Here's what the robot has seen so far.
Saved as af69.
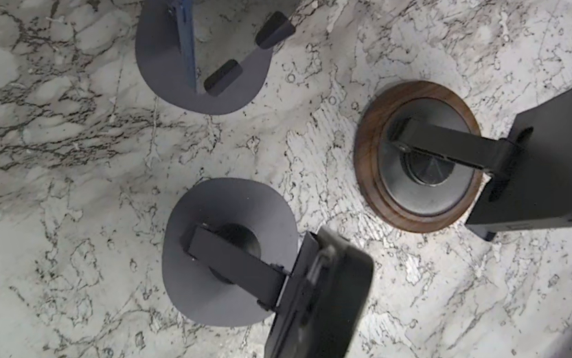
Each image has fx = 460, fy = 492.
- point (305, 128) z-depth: 29 cm
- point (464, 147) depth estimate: 26 cm
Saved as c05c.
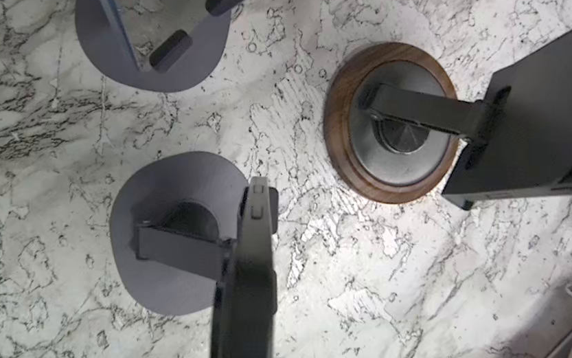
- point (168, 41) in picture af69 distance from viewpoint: 26 cm
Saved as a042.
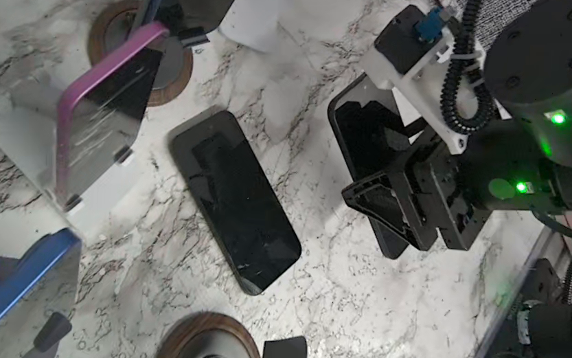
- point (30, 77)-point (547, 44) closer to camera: point (547, 44)
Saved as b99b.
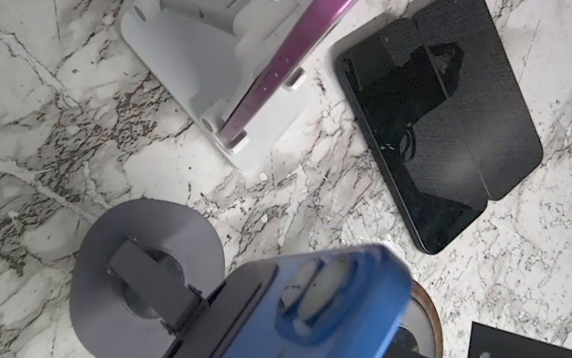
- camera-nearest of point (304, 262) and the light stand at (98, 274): point (304, 262)
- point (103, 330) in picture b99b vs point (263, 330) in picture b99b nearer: point (263, 330) in picture b99b
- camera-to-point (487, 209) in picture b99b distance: 37 cm
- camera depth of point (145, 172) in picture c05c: 25 cm
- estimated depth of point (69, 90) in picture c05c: 23 cm
